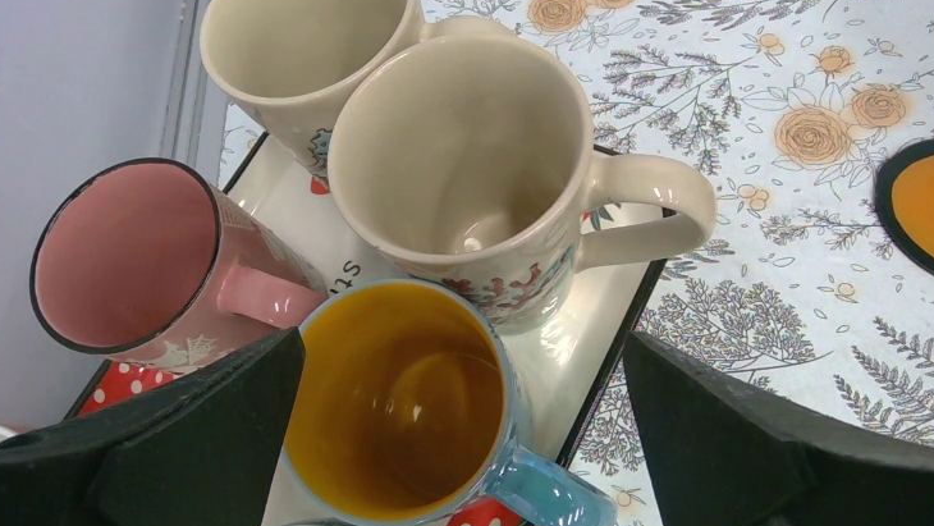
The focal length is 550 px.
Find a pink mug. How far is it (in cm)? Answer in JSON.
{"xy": [165, 280], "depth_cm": 26.8}
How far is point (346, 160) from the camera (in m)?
0.197
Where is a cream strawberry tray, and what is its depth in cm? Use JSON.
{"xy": [566, 355], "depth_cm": 29.2}
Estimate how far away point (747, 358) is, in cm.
27.9
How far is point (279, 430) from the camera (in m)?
0.132
